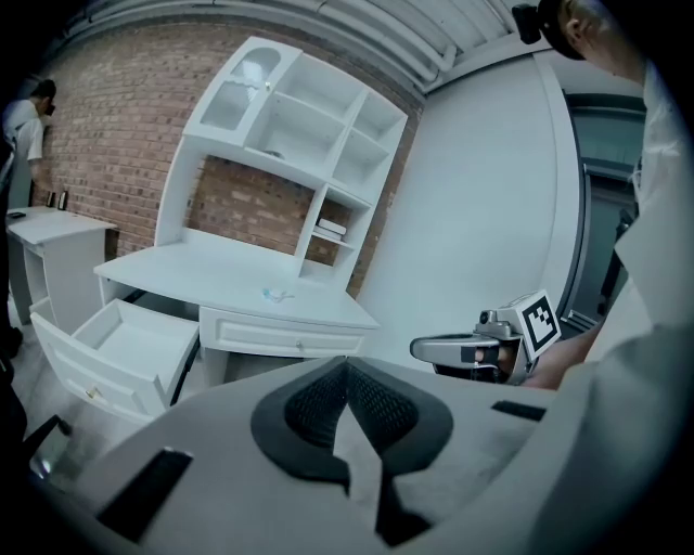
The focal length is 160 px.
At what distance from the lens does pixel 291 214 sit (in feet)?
3.202

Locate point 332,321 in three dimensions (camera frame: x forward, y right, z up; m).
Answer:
(0.542, -0.049, -0.151)

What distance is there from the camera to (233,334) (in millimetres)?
417

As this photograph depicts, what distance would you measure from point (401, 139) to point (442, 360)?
1.605 metres

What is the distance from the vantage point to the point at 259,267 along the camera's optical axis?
79.4 cm

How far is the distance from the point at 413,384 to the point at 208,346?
1.894 ft

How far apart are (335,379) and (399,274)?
1.037 meters

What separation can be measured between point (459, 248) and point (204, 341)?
1.125 m

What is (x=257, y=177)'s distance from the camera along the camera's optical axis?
0.819 meters

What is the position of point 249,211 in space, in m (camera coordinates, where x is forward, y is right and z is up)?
(0.870, -0.587, 0.395)

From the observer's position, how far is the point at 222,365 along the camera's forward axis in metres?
0.765

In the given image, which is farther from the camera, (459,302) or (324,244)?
(324,244)

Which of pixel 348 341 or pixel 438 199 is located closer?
pixel 348 341

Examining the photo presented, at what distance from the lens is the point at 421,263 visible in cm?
93.2

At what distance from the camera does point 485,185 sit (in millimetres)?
638

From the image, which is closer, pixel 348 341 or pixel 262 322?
pixel 262 322

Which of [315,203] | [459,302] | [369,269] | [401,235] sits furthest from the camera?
[369,269]

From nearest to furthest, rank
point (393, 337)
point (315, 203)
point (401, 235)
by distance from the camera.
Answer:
point (315, 203)
point (393, 337)
point (401, 235)

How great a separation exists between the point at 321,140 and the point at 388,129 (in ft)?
1.523

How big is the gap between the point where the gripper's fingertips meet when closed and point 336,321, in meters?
0.457

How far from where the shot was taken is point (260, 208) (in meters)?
0.890

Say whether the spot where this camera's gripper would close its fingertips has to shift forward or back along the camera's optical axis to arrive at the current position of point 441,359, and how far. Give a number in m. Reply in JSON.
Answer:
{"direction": "forward", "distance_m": 0.057}

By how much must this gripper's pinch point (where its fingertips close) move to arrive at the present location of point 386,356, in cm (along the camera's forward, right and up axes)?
(89.4, 25.4, -47.0)

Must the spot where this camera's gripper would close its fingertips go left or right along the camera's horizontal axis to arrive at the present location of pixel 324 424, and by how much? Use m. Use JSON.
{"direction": "left", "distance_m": 0.021}

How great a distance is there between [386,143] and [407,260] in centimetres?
77.4

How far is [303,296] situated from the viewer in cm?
64.8

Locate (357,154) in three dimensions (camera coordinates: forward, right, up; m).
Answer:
(0.899, 0.066, 0.782)
